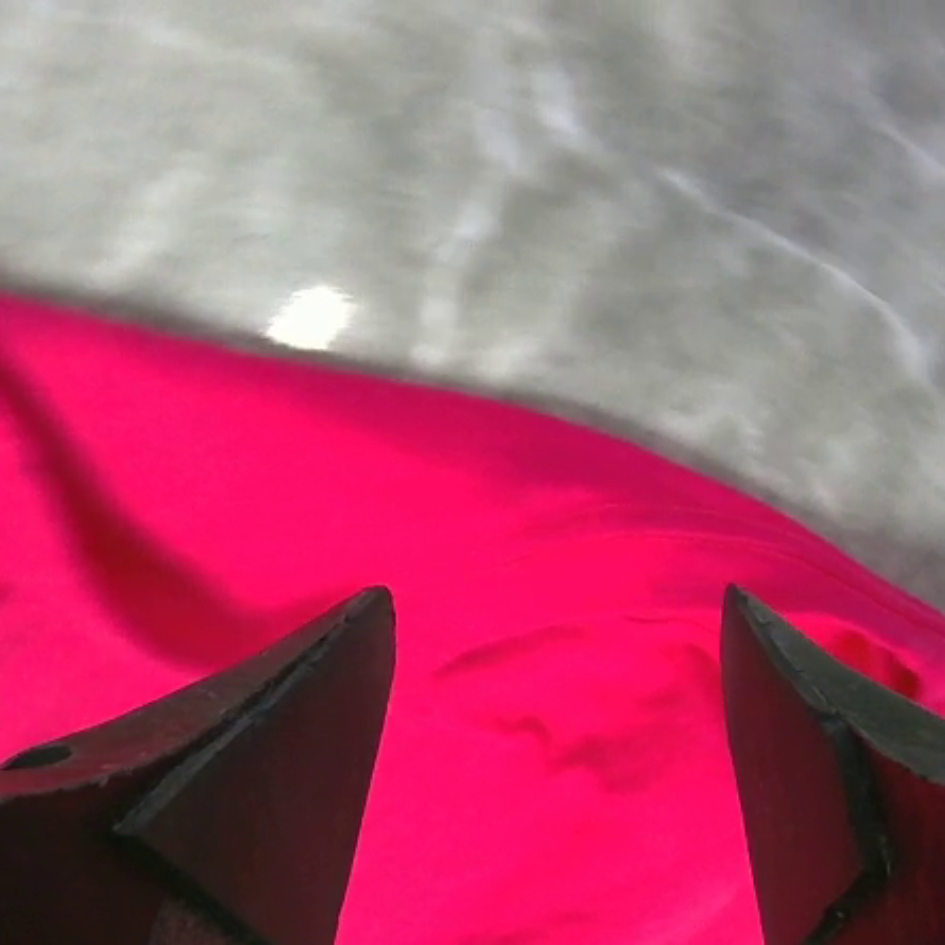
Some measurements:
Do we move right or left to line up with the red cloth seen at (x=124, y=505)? Left
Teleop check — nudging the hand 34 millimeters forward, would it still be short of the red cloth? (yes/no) Yes
